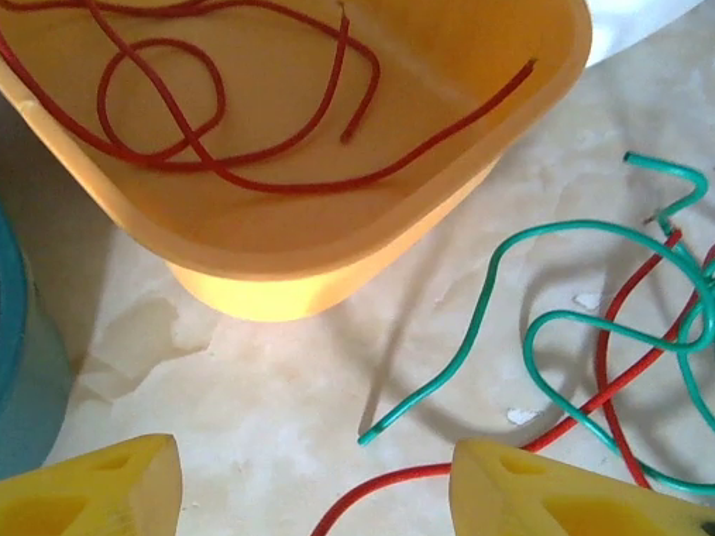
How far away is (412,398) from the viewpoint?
0.588 feet

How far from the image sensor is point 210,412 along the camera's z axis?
0.566ft

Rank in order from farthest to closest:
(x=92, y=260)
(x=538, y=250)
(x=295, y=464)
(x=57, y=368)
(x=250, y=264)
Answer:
(x=538, y=250), (x=92, y=260), (x=295, y=464), (x=57, y=368), (x=250, y=264)

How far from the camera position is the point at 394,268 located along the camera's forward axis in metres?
0.202

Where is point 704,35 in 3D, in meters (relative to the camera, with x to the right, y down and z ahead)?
(0.165, -0.111, 0.275)

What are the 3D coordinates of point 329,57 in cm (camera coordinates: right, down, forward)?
(-1.2, -9.2, 24.0)

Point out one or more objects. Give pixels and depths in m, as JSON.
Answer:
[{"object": "orange bin", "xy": [294, 278], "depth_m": 0.126}]

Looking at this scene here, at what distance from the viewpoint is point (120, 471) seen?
0.075m

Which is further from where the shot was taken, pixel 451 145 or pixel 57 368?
pixel 451 145

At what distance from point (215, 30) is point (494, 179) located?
138mm

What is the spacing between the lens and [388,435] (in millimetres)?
176

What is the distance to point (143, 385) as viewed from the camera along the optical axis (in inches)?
6.84

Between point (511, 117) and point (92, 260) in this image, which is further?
point (92, 260)

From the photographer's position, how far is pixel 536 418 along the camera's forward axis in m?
0.184

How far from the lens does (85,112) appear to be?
21.4 centimetres

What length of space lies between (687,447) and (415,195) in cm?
12.7

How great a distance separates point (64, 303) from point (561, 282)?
0.578ft

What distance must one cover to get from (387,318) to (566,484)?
0.391ft
